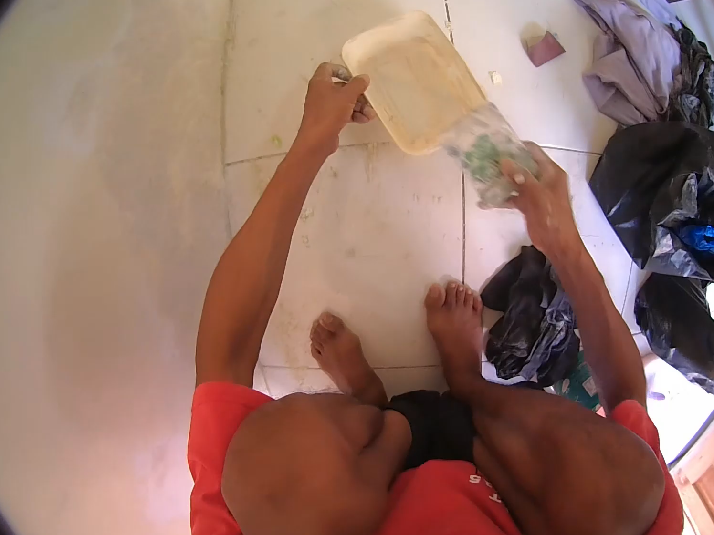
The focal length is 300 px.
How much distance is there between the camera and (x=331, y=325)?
0.496 metres

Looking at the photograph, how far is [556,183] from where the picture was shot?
253mm

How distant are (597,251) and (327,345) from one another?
540mm

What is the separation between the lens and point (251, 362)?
0.261 meters

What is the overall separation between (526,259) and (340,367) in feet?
1.194

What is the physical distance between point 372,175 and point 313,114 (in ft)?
0.556

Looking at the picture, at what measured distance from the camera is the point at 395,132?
41.0cm

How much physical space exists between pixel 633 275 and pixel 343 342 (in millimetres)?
618

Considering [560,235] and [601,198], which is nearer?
[560,235]

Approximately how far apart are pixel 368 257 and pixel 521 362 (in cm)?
35.7

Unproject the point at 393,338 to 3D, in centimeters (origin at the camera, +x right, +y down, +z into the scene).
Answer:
(6.4, 12.9, 51.7)

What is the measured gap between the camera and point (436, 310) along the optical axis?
46.3 centimetres

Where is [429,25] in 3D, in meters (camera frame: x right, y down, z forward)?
(0.090, -0.329, 0.290)

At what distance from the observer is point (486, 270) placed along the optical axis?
46.1 centimetres

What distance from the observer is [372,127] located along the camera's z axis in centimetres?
41.6

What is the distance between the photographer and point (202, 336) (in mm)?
232

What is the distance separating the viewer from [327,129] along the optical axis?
0.288m

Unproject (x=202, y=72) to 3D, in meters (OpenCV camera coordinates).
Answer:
(-0.252, -0.304, 0.342)

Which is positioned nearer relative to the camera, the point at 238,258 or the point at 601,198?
the point at 238,258

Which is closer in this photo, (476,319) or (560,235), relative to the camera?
(560,235)

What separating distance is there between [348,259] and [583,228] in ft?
1.408
